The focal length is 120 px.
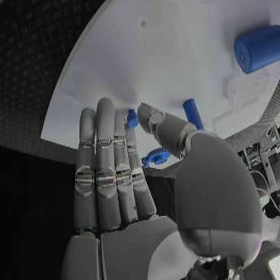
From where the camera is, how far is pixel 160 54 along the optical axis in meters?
0.10

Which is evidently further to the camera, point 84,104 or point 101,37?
point 84,104

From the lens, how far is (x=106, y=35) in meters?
0.08

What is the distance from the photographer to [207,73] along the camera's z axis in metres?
0.12

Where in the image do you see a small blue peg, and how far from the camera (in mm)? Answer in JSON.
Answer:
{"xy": [191, 114], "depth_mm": 133}

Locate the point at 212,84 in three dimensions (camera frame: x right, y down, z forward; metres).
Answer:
(0.096, -0.064, 0.130)

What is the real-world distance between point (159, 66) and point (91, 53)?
6.6cm

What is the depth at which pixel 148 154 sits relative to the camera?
0.919ft

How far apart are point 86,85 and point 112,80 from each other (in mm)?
28

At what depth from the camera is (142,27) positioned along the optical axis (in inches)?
3.06

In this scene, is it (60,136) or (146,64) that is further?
(60,136)

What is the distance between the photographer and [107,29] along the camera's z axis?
0.07 meters

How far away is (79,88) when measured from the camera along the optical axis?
0.366ft

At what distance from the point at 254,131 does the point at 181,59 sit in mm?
462

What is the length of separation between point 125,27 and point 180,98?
0.10 metres

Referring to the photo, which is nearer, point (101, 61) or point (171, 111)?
point (101, 61)

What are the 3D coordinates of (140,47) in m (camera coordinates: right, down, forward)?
(-0.002, -0.066, 0.091)

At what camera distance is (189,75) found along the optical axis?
11.9cm
